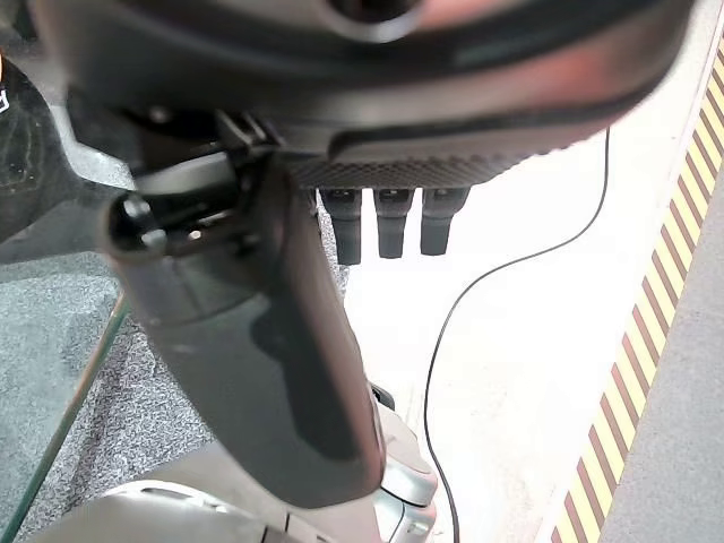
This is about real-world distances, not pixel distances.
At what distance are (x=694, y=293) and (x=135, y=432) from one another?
3.887 feet

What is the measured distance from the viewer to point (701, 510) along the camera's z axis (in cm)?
62.6

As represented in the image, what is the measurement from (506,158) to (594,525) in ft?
2.73

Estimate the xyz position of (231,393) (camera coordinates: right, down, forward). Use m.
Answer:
(-0.024, 0.021, 0.064)

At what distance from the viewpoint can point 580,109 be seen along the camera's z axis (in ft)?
0.16

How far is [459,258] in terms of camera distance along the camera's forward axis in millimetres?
740

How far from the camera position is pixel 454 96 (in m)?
0.05

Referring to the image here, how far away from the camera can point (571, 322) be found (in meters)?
0.72

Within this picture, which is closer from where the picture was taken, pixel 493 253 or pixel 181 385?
pixel 181 385

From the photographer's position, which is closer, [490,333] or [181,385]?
[181,385]

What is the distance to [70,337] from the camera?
727mm

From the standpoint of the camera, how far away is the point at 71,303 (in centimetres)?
74.5

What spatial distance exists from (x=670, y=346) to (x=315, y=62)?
0.94 m

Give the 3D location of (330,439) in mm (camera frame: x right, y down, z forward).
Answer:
(-7, 34, 75)

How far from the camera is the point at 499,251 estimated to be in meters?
0.75

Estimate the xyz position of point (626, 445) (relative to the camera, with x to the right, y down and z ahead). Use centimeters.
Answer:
(50.4, 31.2, 65.1)

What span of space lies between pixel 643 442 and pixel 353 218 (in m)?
0.83

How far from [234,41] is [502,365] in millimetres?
746

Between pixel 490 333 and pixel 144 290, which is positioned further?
pixel 490 333

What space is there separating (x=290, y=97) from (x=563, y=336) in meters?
0.80

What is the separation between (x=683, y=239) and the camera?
0.77m
